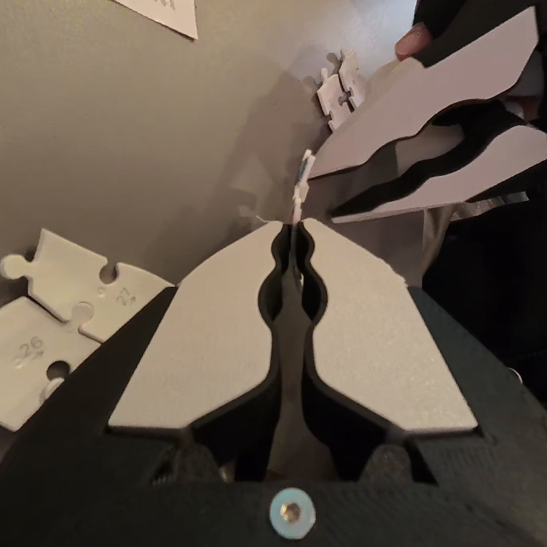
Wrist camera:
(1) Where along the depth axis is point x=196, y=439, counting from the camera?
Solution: 66 mm
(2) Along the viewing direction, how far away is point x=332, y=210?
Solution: 188 mm
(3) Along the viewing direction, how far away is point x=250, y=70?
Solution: 159 mm
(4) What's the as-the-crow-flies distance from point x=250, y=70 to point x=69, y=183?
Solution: 95 mm
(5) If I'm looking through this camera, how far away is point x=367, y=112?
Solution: 147 mm
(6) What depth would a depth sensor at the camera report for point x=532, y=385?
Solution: 244 mm
